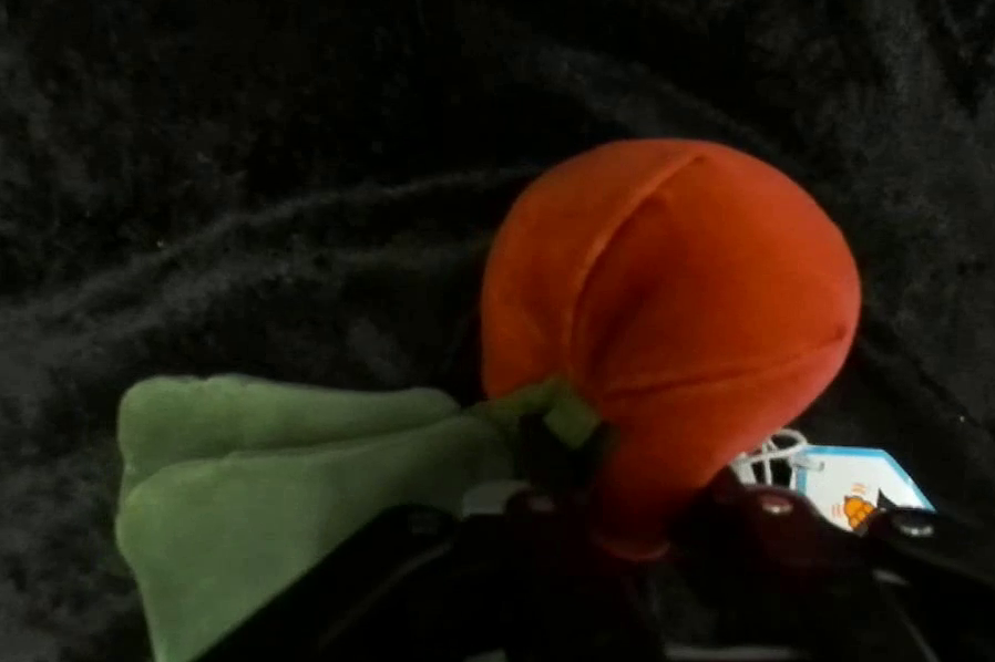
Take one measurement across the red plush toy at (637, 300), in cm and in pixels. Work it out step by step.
Actual size ≈ 6.6 cm
Edge pixels: (526, 190), (770, 433)
Size in pixels = sqrt((770 - 526)^2 + (433 - 190)^2) = 344 px
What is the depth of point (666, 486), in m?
0.140
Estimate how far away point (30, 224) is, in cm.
19.3
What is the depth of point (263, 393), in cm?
18.0
